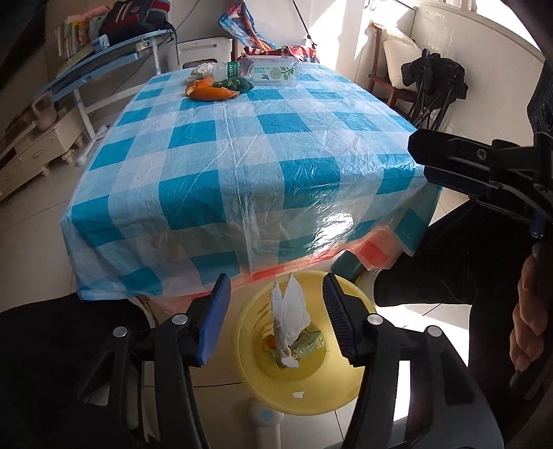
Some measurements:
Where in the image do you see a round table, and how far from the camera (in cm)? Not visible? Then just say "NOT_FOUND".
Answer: NOT_FOUND
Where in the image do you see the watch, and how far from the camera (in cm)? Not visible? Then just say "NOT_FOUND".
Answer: NOT_FOUND
Which sits closer to the camera, the blue checked table at [241, 155] or the spot at [381, 108], in this frame? Not visible? Then just say "NOT_FOUND".
Answer: the blue checked table at [241, 155]
distance from camera to the spot at [144, 184]? Roughly is fine.
Answer: The depth is 16 centimeters.
